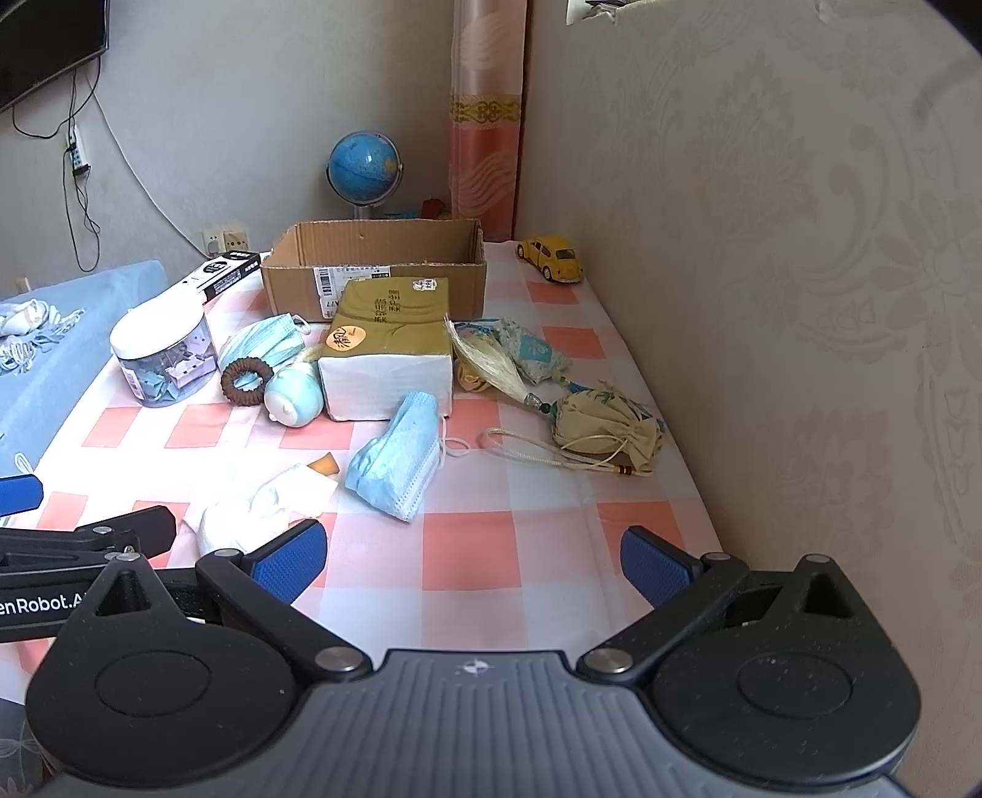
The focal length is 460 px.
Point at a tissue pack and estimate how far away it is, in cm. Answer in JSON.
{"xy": [390, 356], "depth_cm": 30.9}
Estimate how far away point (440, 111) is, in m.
1.128
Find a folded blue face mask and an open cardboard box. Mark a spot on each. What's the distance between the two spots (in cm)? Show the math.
Folded blue face mask: pixel (396, 461), depth ~ 27.8 cm
Open cardboard box: pixel (375, 267), depth ~ 41.0 cm
Difference in the image plane ~ 17.7 cm
Depth difference = 41.0 - 27.8 = 13.2 cm
Distance = sqrt(difference in the image plane**2 + depth difference**2) = sqrt(17.7**2 + 13.2**2) = 22.1 cm
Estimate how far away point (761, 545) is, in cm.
24.1
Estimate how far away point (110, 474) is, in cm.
28.6
